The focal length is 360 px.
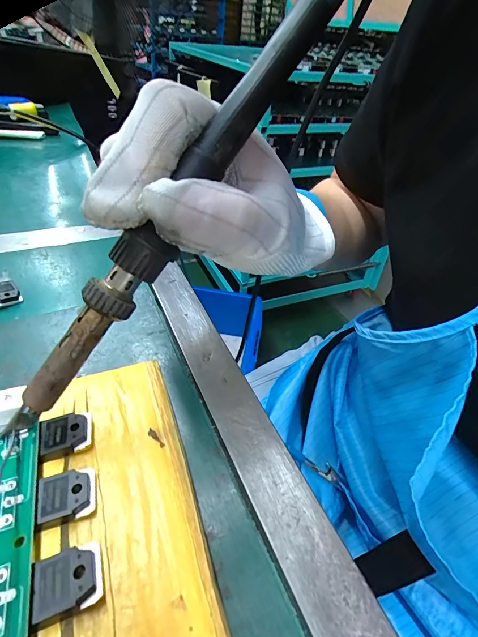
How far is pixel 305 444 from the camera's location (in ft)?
1.08

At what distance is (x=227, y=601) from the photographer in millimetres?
130

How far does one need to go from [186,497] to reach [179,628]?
0.04 metres

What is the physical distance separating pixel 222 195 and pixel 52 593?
12.9 centimetres

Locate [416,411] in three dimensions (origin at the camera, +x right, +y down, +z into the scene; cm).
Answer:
(10.5, 5.4, 22.0)

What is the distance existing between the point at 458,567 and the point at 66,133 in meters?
0.58

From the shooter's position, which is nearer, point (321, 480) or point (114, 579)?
point (114, 579)

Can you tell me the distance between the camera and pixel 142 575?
0.12m

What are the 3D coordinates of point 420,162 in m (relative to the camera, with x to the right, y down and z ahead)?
(0.109, -0.094, 0.207)

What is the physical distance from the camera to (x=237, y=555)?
0.14 metres

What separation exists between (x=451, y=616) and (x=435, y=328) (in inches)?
7.66

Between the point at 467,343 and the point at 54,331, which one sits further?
the point at 54,331

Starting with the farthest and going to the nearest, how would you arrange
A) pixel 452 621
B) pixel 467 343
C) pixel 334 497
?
pixel 334 497 > pixel 452 621 > pixel 467 343

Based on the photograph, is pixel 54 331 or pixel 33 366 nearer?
pixel 33 366

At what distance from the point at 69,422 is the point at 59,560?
0.05 m

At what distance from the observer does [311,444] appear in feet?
1.08

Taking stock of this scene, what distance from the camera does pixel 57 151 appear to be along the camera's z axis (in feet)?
1.48

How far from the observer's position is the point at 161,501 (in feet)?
0.45

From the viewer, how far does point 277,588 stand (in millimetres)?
134

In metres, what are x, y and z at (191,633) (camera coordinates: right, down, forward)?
(-0.014, 0.088, 0.111)

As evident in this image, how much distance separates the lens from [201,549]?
0.13 metres

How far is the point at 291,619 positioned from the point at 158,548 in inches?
1.95

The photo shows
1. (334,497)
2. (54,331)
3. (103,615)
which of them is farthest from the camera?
(334,497)
